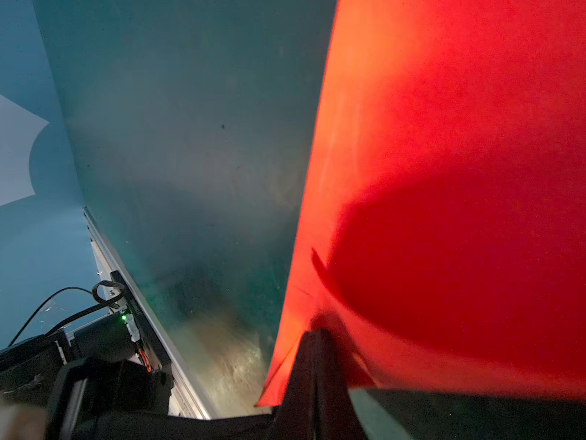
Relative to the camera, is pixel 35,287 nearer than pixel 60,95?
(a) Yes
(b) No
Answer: b
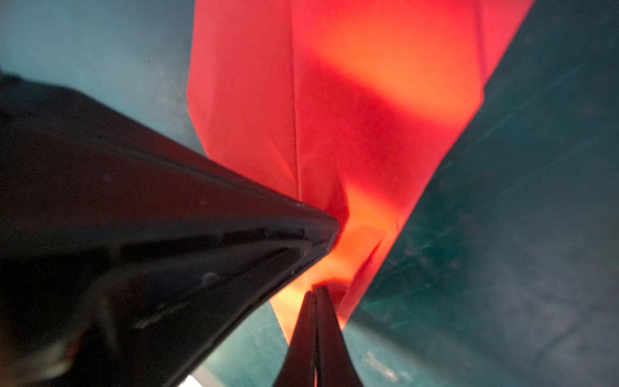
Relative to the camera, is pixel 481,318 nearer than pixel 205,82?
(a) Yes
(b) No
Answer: a
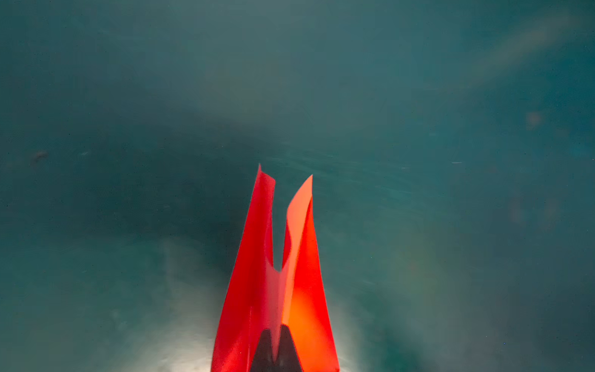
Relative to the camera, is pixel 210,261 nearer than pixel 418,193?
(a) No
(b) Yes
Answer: b
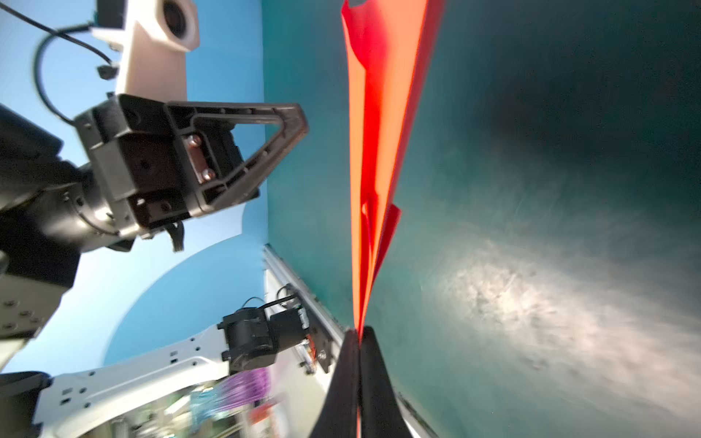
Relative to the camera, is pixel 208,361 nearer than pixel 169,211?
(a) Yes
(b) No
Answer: b
